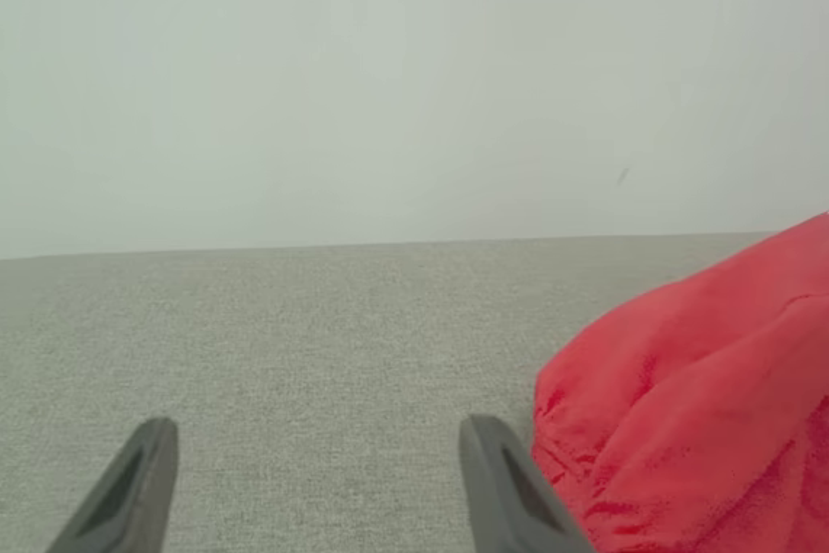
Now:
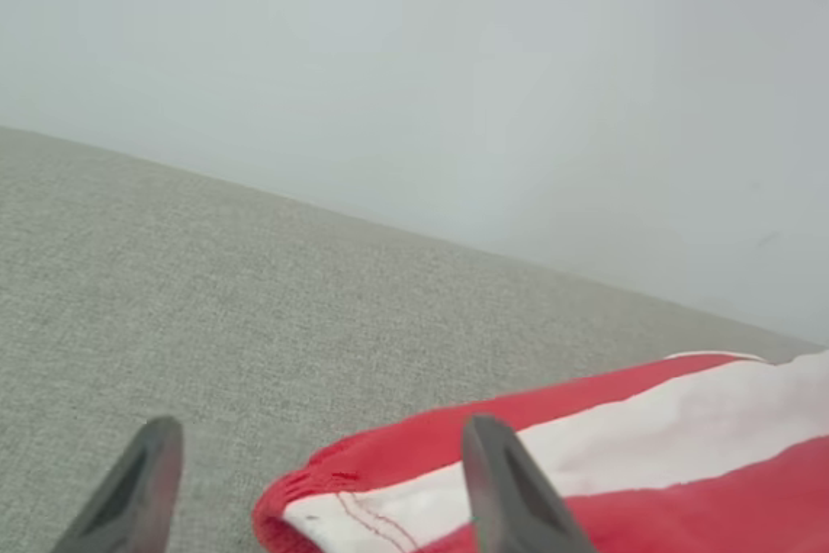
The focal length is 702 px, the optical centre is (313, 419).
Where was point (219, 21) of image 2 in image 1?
[134, 141]
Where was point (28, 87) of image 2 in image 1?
[7, 235]
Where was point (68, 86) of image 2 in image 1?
[37, 224]
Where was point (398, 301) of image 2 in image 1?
[293, 281]
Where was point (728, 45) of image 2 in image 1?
[518, 33]
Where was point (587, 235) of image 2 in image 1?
[471, 211]
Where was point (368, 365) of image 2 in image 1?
[271, 320]
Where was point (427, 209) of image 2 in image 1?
[338, 231]
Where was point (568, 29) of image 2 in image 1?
[392, 63]
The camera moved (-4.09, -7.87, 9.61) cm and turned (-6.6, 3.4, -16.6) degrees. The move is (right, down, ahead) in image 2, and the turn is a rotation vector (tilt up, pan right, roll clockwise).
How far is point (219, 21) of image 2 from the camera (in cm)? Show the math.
Match in image 1: (134, 141)
Lens distortion: small
Corrected for the turn = (134, 141) rotated by (6.6, -3.4, 16.6) degrees = (184, -11)
Disparity in x = 184 - 219 = -35 px
Pixels from centre = 184 - 313 = -129 px
Depth = (focal length × move right - pixels from centre × move ahead) / disparity = (702 × (-4.09) - (-129) × 9.61) / (-35) = (-2871.18 - (-1239.69)) / (-35) = -1631.49 / (-35) = 46.6 cm
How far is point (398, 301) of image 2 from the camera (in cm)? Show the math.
Match in image 1: (293, 281)
Lens distortion: small
Corrected for the turn = (293, 281) rotated by (6.6, -3.4, 16.6) degrees = (304, 189)
Disparity in y = 189 - 301 = -112 px
Pixels from centre = 189 - 419 = -230 px
Depth = (focal length × move down - pixels from centre × move ahead) / disparity = (702 × (-7.87) - (-230) × 9.61) / (-112) = (-5524.74 - (-2210.3)) / (-112) = -3314.44 / (-112) = 29.6 cm
